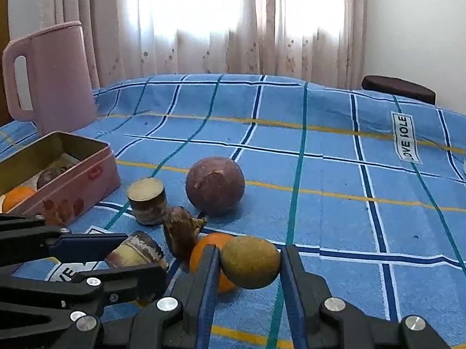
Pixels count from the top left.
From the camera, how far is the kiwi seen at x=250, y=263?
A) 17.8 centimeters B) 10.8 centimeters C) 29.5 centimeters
B
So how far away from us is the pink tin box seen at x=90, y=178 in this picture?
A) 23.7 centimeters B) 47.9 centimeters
A
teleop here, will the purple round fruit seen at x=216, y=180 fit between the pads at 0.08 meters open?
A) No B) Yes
B
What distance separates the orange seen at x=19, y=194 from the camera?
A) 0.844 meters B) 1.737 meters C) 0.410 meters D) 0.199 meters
D
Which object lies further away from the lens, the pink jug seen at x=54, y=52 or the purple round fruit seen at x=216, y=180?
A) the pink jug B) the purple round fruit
A
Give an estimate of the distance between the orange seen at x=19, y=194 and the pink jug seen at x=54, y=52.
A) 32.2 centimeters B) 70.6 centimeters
A
